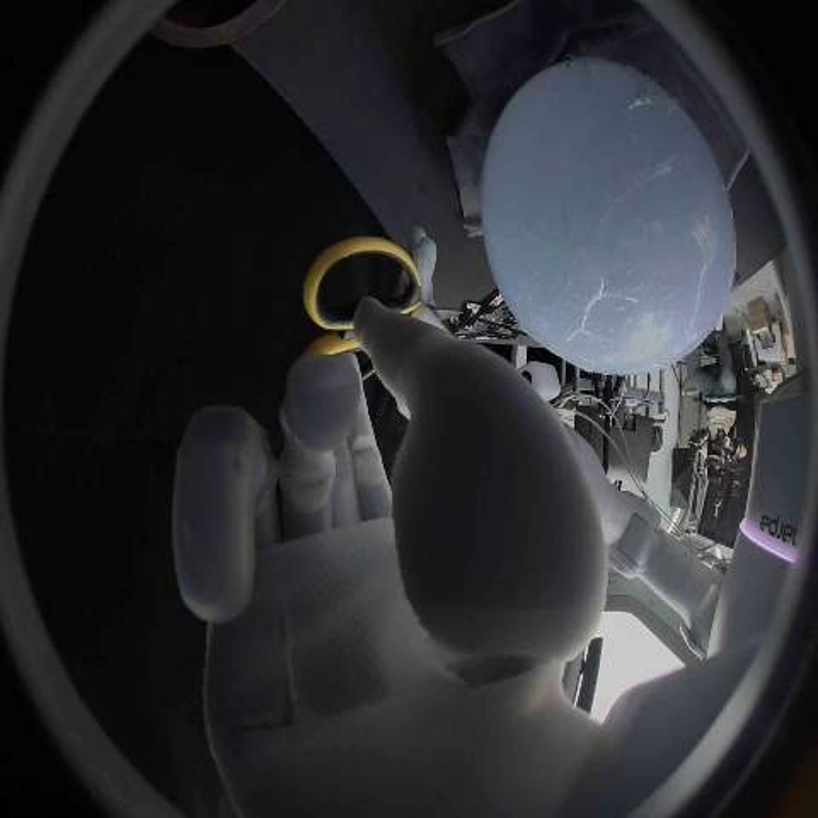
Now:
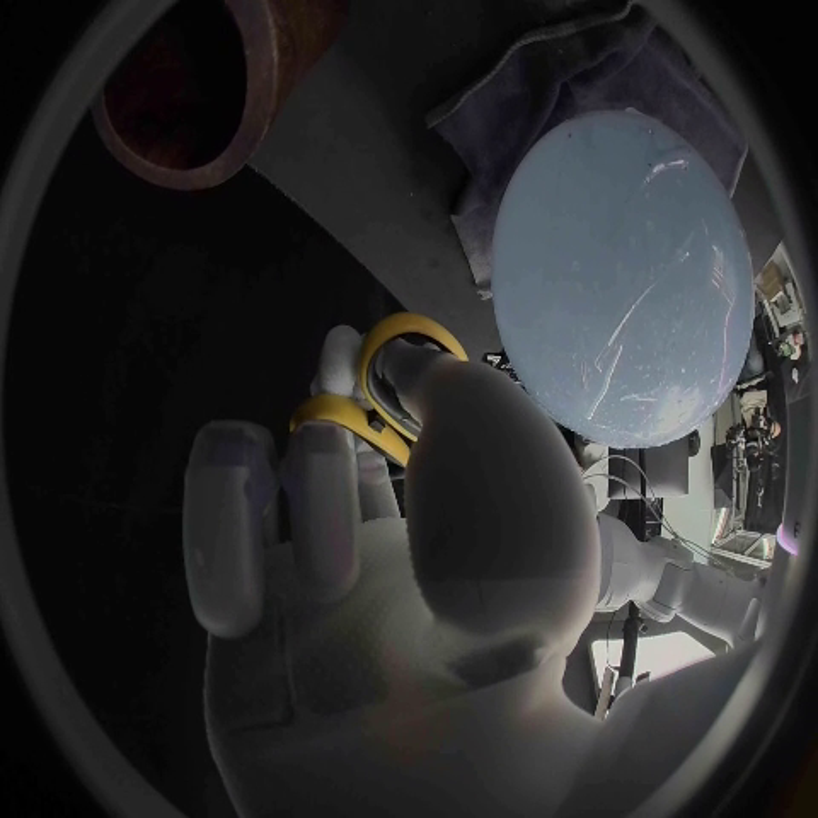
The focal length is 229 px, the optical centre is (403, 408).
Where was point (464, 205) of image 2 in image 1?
[461, 130]
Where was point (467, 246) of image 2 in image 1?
[459, 174]
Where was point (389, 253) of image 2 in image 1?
[379, 171]
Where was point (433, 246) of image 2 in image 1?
[425, 170]
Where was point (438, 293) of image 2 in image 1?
[425, 224]
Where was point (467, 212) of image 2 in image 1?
[463, 136]
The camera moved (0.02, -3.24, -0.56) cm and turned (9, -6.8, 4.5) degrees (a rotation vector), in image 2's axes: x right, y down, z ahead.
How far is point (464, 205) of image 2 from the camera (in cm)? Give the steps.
In image 1: (461, 130)
Lens distortion: too large to triangulate
Depth ≈ 17.2 cm
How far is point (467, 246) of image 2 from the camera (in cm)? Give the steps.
In image 1: (459, 174)
Lens distortion: too large to triangulate
Depth ≈ 22.1 cm
